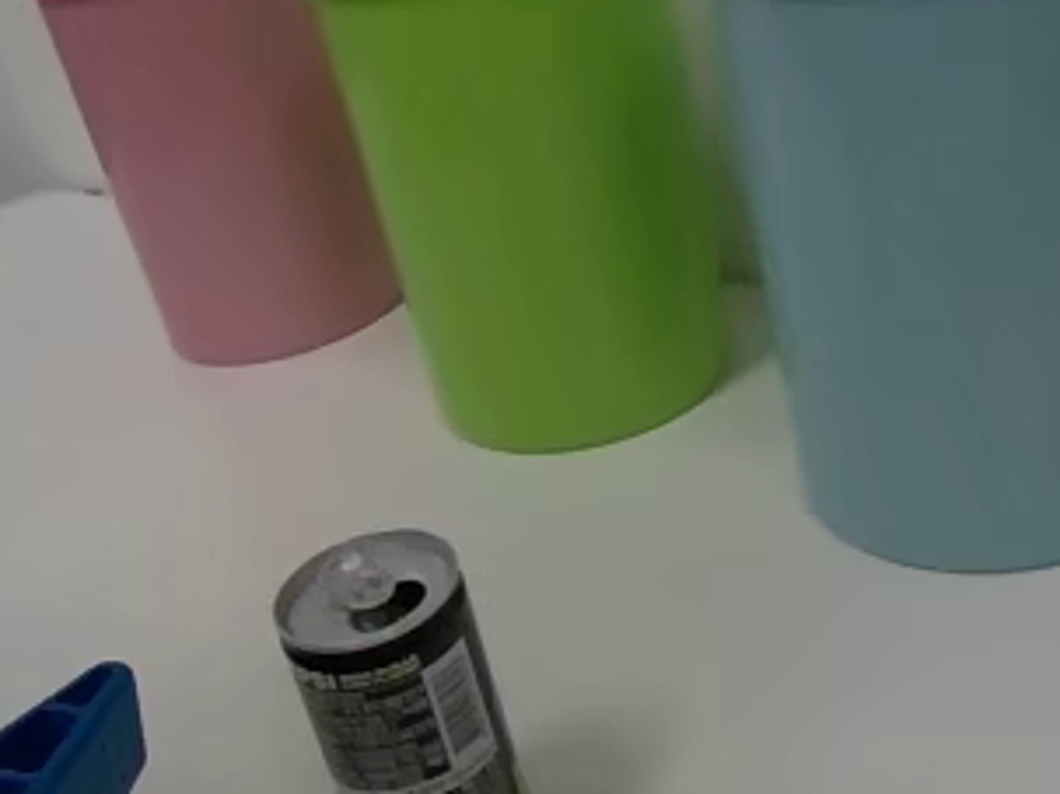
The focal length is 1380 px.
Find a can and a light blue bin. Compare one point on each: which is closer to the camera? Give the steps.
Can: pixel (393, 666), depth ≈ 36.0 cm
Light blue bin: pixel (956, 162), depth ≈ 42.6 cm
Depths: 36.0 < 42.6
Closer to the camera: can
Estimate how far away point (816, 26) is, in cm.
41.8
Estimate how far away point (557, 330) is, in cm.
60.1
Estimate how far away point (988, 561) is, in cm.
49.3
